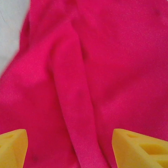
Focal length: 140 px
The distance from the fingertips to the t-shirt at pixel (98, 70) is 15cm.
